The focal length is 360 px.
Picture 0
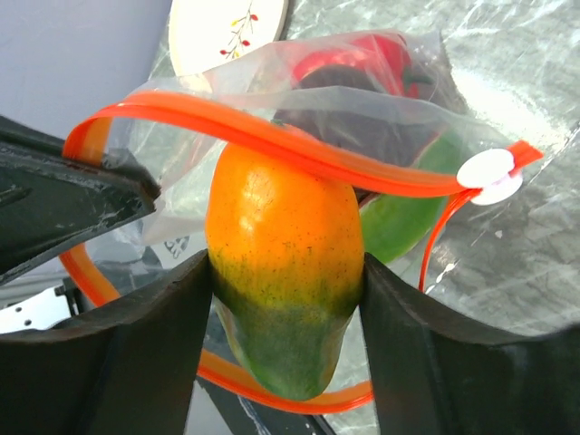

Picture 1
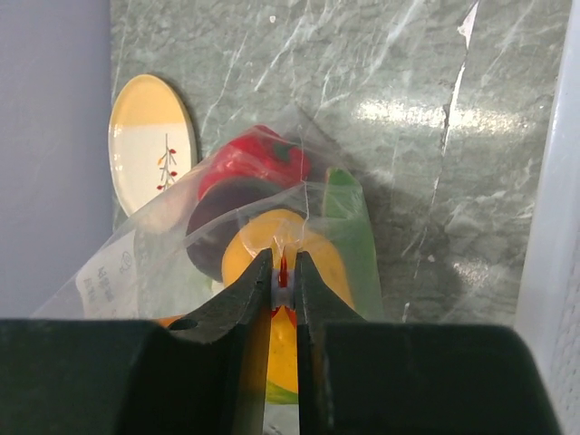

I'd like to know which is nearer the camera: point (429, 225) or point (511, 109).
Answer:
It's point (511, 109).
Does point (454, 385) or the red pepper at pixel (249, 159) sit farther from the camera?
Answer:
The red pepper at pixel (249, 159), I'd say.
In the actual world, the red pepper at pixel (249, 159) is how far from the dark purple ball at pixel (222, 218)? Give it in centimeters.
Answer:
Close to 5.6 cm.
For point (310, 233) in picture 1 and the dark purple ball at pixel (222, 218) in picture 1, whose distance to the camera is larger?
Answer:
The dark purple ball at pixel (222, 218) in picture 1 is deeper.
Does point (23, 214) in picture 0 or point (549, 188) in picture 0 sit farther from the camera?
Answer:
Point (549, 188) in picture 0 is farther.
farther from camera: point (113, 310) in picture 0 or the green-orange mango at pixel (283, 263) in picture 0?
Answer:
The green-orange mango at pixel (283, 263) in picture 0, I'd say.
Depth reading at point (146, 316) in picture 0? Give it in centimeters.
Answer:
The depth is 8.4 cm.
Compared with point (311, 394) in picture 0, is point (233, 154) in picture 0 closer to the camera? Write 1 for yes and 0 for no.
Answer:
1
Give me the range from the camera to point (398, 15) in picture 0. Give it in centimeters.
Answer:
Roughly 29.8 cm.
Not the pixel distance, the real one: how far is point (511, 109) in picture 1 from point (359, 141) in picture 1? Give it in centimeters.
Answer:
Straight line: 10.9 cm.
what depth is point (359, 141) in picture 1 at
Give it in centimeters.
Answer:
Point (359, 141) in picture 1 sits about 29.2 cm away.
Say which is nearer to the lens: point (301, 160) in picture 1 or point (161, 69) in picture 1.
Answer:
Point (301, 160) in picture 1 is closest.
